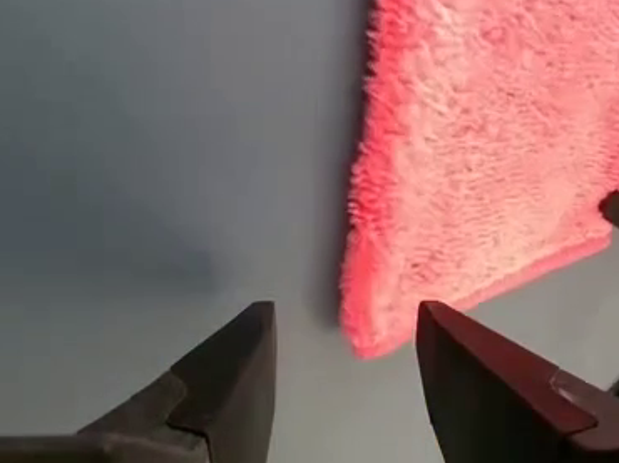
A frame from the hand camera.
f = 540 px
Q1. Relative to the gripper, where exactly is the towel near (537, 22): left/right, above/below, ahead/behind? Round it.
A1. right by 5 centimeters, up by 6 centimeters, forward by 6 centimeters

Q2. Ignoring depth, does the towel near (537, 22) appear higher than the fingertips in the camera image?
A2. yes

